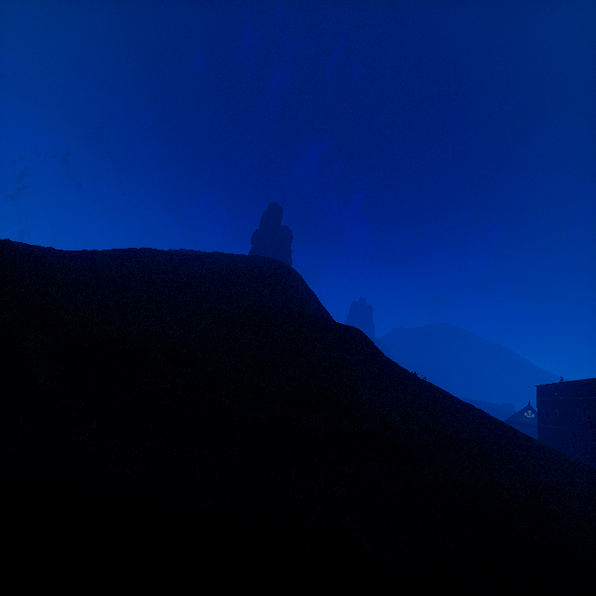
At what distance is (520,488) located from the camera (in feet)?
57.7

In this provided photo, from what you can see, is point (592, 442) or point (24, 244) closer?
point (24, 244)

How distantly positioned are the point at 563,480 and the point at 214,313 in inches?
1136

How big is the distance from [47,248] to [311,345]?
1178 inches

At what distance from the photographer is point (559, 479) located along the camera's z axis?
21.2 meters

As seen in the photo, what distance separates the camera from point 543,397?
4769 centimetres

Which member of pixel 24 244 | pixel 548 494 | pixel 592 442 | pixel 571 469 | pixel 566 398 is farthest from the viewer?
pixel 566 398

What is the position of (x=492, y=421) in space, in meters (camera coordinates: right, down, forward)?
(18.95, 12.04, 29.08)

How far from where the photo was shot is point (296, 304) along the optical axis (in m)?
39.6

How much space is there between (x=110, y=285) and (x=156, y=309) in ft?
15.4

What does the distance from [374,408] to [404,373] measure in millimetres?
9830

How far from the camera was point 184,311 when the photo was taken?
25.5m

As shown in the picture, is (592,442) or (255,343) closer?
(255,343)

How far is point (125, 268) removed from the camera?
31391mm

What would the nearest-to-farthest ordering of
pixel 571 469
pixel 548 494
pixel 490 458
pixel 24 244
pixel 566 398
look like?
1. pixel 548 494
2. pixel 490 458
3. pixel 571 469
4. pixel 24 244
5. pixel 566 398

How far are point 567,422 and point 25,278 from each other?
200 feet

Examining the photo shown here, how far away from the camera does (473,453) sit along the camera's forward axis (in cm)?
2055

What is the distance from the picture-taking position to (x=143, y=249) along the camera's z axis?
41.9m

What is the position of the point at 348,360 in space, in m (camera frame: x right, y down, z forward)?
(4.54, 5.62, 26.64)

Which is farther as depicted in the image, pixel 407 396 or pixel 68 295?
pixel 407 396

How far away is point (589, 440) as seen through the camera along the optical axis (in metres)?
35.9

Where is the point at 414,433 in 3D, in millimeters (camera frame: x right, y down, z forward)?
(7304, 8469, 18625)

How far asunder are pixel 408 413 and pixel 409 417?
2080 millimetres
